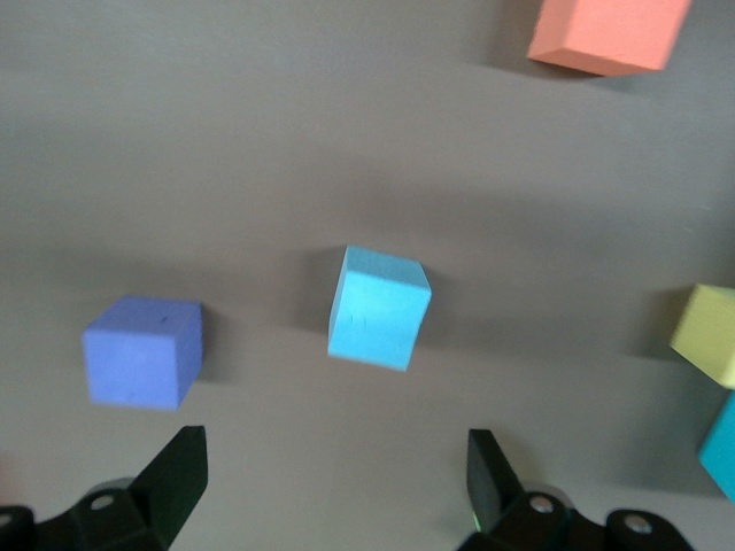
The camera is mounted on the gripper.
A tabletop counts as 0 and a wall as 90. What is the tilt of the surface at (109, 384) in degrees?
0

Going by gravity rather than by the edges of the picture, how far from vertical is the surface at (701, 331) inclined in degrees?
1

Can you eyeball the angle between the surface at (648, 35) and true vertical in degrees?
88

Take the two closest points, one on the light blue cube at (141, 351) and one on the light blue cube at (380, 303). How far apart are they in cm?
10.6

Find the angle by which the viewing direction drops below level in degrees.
70

